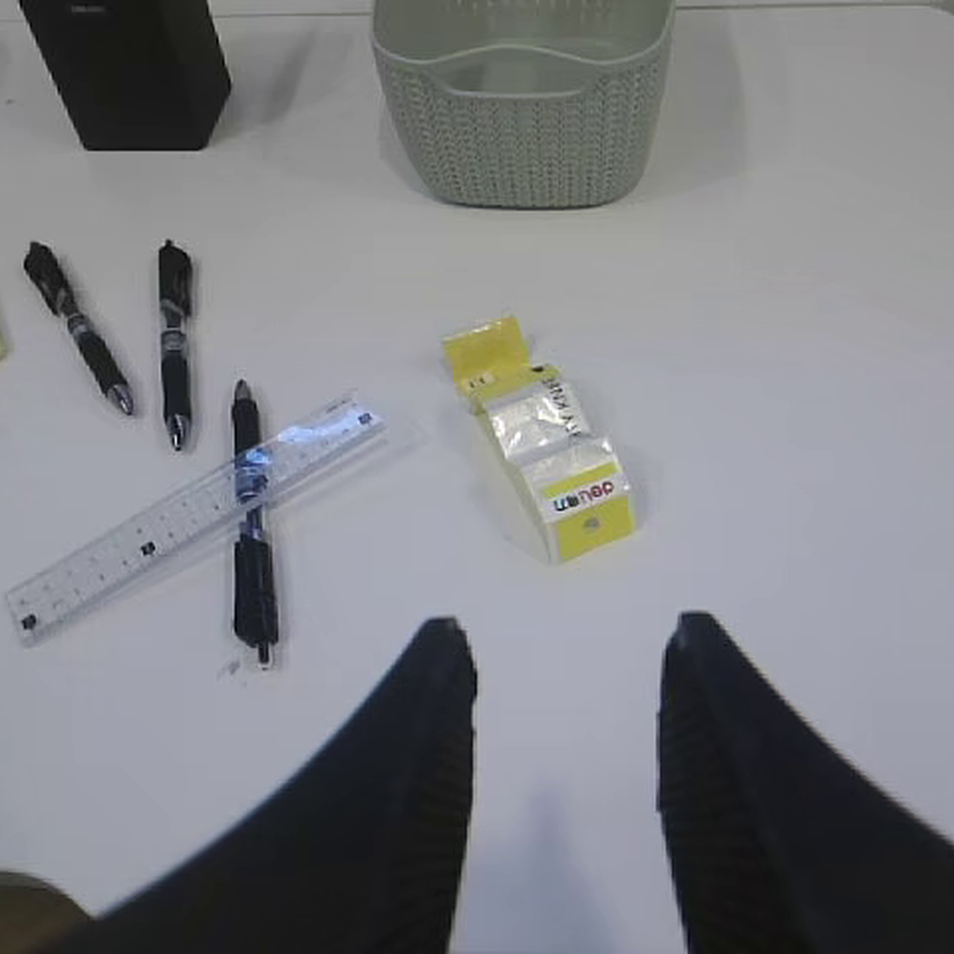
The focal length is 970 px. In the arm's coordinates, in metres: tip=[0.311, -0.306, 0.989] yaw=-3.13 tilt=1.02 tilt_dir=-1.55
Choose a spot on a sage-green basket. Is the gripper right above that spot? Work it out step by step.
Sage-green basket: pixel (521, 100)
Going straight down, the gripper lands at: (561, 921)
Error right in the image ≈ -0.014 m
Error up in the image ≈ 0.354 m
Image right, in the arm's axes = (cos(yaw), sin(yaw)) = (cos(-3.13), sin(-3.13)) = (-1.000, -0.012)
Image up, in the arm's axes = (-sin(yaw), cos(yaw)) = (0.012, -1.000)
Move = error right · image right + error up · image up = -0.014 · (-1.000, -0.012) + 0.354 · (0.012, -1.000) = (0.018, -0.354) m
Target = tip + move = (0.311, -0.306) + (0.018, -0.354) = (0.329, -0.660) m
Distance to move = √(0.018² + (-0.354)²) = 0.354 m
Lined up (within 0.02 m)? 0.354 ≥ 0.02, so no
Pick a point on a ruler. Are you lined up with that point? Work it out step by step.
Ruler: pixel (328, 436)
Going straight down, the gripper lands at: (561, 921)
Error right in the image ≈ -0.097 m
Error up in the image ≈ 0.190 m
Image right, in the arm's axes = (cos(yaw), sin(yaw)) = (cos(-3.13), sin(-3.13)) = (-1.000, -0.012)
Image up, in the arm's axes = (-sin(yaw), cos(yaw)) = (0.012, -1.000)
Move = error right · image right + error up · image up = -0.097 · (-1.000, -0.012) + 0.190 · (0.012, -1.000) = (0.099, -0.189) m
Target = tip + move = (0.311, -0.306) + (0.099, -0.189) = (0.410, -0.495) m
Distance to move = √(0.099² + (-0.189)²) = 0.213 m
Lined up (within 0.02 m)? 0.213 ≥ 0.02, so no
